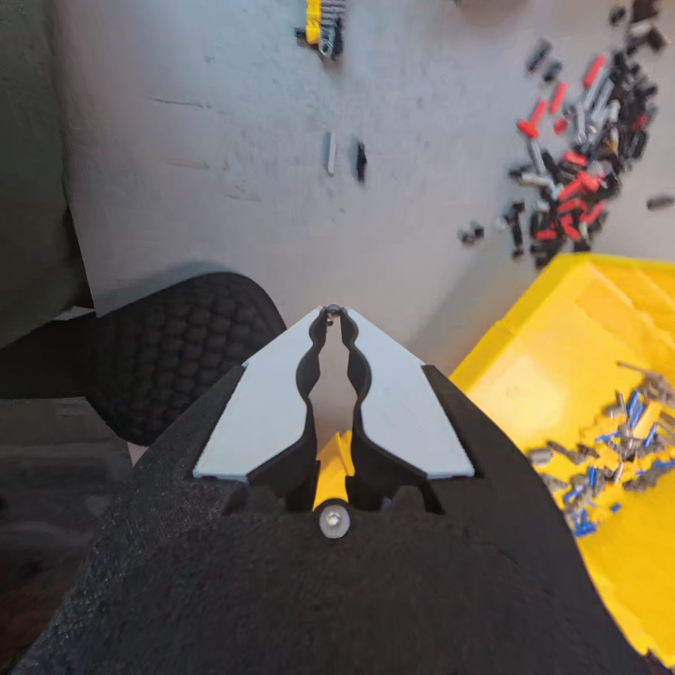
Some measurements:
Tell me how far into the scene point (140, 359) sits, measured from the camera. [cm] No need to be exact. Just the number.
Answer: 23
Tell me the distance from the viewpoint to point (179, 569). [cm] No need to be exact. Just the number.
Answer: 5
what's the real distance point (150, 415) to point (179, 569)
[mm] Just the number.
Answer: 248
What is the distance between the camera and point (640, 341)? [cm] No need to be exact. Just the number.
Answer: 23
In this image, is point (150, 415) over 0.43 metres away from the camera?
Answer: no
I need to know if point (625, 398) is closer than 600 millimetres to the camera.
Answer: yes
